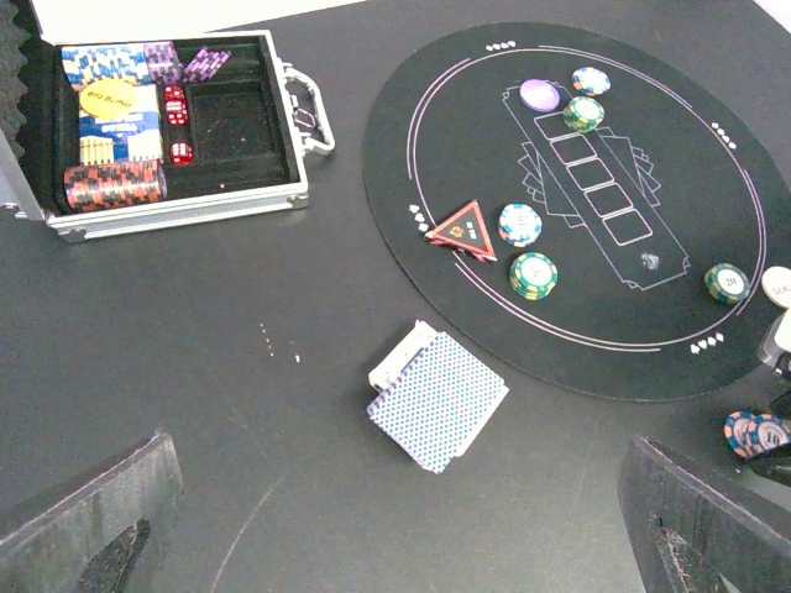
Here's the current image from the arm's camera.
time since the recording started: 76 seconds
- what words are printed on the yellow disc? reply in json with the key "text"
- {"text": "BIG BLIND"}
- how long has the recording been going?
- 76 seconds
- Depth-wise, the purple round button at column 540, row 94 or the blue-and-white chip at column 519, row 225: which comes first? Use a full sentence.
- Looking at the purple round button at column 540, row 94 and the blue-and-white chip at column 519, row 225, the camera sits closer to the blue-and-white chip.
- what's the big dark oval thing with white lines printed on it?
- it's a poker table mat.
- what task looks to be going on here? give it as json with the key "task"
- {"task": "setting up or packing away a poker set"}
